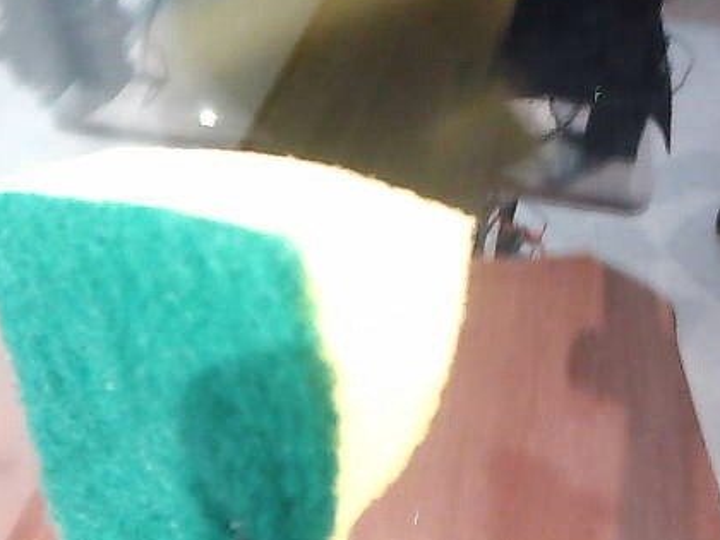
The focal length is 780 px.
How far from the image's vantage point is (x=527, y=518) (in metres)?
0.608

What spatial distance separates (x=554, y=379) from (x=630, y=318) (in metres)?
0.112

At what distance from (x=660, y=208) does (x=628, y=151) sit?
119.3 cm

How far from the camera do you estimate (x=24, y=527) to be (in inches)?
23.57

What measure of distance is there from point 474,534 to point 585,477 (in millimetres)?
105

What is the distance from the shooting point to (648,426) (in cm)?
66.6

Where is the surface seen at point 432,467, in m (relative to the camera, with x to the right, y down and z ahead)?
(0.058, 0.157, 0.637)

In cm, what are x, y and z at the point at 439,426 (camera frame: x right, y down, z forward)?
(6.7, 13.0, 66.4)

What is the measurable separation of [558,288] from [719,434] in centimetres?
90.9

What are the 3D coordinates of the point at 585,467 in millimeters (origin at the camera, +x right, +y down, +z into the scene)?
(181, 158, 639)

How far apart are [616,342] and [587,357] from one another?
0.035 metres

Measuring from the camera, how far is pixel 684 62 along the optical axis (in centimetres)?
247.3

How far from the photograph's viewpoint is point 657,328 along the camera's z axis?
0.740 metres

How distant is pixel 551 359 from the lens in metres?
0.713

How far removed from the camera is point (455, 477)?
63.1cm

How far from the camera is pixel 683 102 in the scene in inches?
90.79

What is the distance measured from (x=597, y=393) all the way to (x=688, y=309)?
1.145 metres

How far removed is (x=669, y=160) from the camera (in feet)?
6.895
